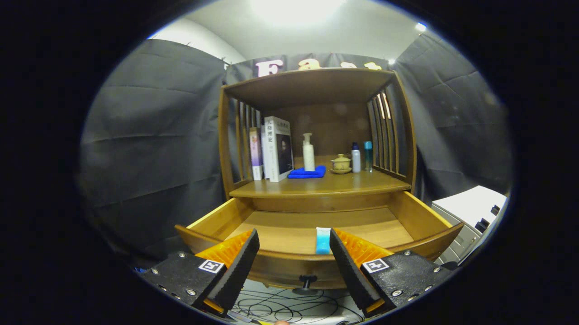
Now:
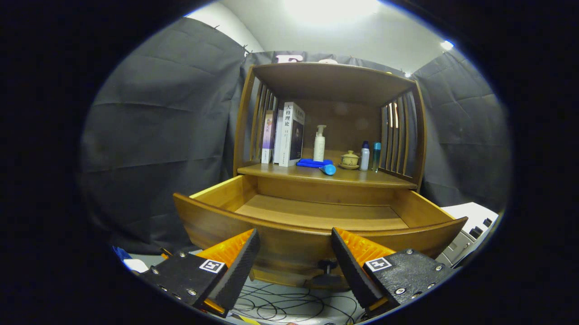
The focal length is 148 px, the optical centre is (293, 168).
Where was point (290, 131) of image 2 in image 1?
[274, 146]
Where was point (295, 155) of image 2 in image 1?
[286, 168]
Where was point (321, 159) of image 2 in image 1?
[312, 167]
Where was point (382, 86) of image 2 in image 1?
[360, 83]
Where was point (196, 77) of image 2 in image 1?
[179, 100]
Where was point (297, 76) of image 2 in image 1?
[273, 87]
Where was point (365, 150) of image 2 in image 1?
[355, 151]
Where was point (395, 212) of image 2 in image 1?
[392, 213]
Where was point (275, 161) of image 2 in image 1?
[266, 177]
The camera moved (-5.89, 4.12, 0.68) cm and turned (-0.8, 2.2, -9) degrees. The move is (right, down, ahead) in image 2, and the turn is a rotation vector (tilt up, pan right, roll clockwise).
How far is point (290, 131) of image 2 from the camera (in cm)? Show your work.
Same point in image 1: (274, 146)
Lens distortion: too large to triangulate
Estimated depth ≈ 50.4 cm
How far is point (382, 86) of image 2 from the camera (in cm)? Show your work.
Same point in image 1: (360, 83)
Lens distortion: too large to triangulate
Estimated depth ≈ 37.9 cm
